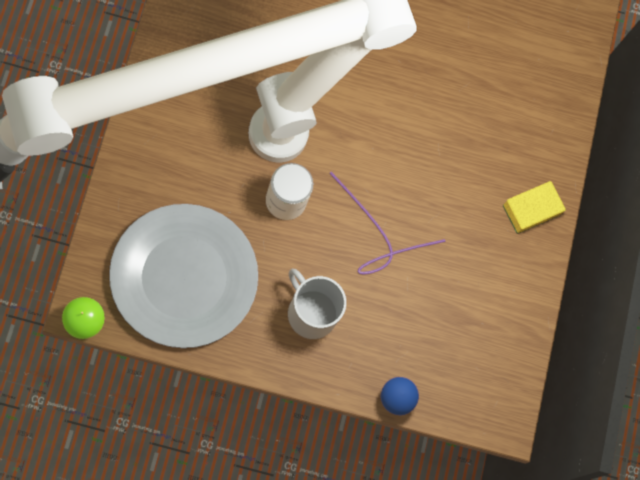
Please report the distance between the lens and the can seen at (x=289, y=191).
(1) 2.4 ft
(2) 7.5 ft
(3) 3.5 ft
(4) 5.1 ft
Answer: (2)
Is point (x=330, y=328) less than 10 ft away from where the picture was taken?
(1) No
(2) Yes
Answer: (2)
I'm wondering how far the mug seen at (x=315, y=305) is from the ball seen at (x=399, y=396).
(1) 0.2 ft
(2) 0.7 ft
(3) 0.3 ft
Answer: (2)
